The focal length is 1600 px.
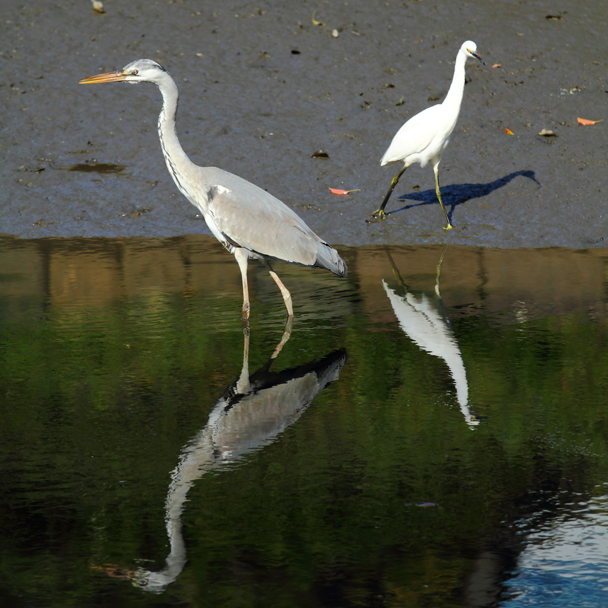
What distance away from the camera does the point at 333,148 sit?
67.4ft

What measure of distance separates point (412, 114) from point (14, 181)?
570 centimetres

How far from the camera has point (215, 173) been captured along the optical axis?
483 inches

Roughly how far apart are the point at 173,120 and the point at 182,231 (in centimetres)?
469

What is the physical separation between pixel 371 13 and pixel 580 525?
21214 mm

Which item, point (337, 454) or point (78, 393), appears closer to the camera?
point (337, 454)

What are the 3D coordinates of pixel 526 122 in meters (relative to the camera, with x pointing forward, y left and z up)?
(21.75, -3.02, 2.47)

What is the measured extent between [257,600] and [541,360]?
5.03m

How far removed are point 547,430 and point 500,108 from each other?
14.9 meters

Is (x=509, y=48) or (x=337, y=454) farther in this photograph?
(x=509, y=48)

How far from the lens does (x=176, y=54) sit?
24.4 metres

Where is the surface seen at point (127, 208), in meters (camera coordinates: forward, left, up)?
(18.16, 2.00, 1.09)

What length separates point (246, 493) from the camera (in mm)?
6574

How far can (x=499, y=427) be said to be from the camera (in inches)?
313

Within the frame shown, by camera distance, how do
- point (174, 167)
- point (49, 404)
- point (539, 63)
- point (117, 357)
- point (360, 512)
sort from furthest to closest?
point (539, 63)
point (174, 167)
point (117, 357)
point (49, 404)
point (360, 512)

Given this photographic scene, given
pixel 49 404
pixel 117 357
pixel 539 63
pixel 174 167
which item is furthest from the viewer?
pixel 539 63

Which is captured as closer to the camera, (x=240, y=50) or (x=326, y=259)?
(x=326, y=259)

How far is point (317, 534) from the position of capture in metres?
5.96

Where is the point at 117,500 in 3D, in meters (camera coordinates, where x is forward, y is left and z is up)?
(6.47, 0.75, -0.79)

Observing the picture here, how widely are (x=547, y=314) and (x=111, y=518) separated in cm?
618

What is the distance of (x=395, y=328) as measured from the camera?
1122 centimetres

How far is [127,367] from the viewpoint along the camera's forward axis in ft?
31.5

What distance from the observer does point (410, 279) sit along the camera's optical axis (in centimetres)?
1391
